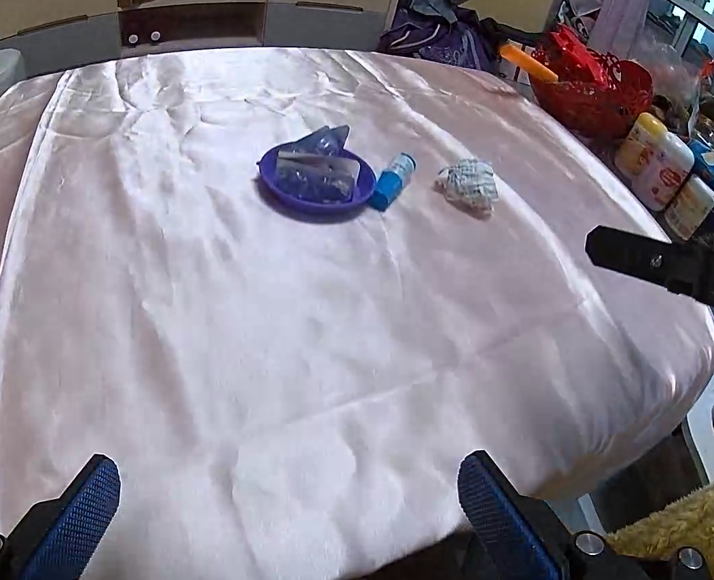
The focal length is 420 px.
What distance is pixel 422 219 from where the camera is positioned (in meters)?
0.285

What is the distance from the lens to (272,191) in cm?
25.0

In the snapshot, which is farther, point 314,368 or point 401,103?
point 401,103

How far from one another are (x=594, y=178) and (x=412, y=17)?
1.373 metres

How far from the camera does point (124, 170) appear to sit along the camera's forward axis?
251mm

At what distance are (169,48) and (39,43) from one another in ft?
1.571

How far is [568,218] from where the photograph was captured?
350 mm

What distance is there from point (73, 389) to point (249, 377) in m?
0.082

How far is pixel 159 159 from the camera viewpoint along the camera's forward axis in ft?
0.876

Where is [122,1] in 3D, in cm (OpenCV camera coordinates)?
(-71.0, -100.1, 98.4)

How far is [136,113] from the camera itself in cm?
30.3

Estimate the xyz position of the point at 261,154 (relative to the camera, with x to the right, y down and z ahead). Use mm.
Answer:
(-68, -102, 294)

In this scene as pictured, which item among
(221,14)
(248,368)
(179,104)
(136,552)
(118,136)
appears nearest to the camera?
(136,552)

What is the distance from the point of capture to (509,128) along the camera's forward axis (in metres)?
0.448

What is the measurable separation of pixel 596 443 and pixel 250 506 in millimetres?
195

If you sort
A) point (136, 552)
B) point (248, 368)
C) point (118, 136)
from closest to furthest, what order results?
point (136, 552) → point (248, 368) → point (118, 136)

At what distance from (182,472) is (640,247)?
21.3 centimetres

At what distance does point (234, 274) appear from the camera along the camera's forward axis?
0.216 metres

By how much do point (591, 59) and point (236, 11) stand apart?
128.1 centimetres

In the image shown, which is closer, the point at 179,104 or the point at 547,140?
the point at 179,104

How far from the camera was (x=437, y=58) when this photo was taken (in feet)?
4.651

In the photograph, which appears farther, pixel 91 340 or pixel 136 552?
pixel 91 340

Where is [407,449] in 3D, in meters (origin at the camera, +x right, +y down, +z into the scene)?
(0.024, 0.070, 0.176)
